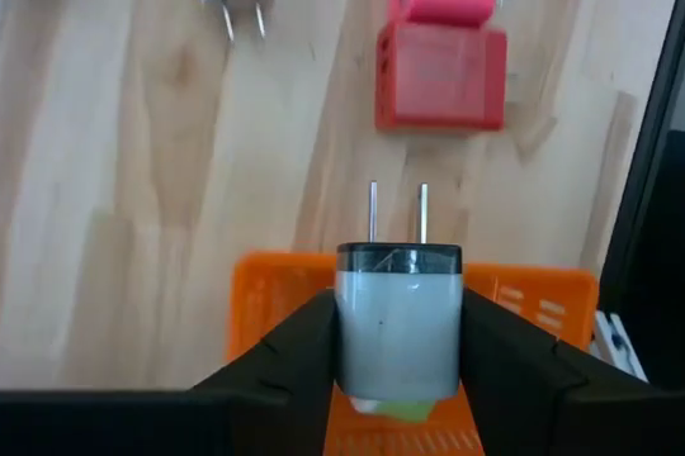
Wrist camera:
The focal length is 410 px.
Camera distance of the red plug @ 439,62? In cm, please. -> Approx. 17.7 centimetres
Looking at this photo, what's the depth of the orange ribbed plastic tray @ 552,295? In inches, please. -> Approx. 7.0 inches
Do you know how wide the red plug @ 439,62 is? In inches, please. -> Approx. 2.3 inches
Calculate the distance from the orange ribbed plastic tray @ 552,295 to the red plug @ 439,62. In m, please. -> Approx. 0.112 metres
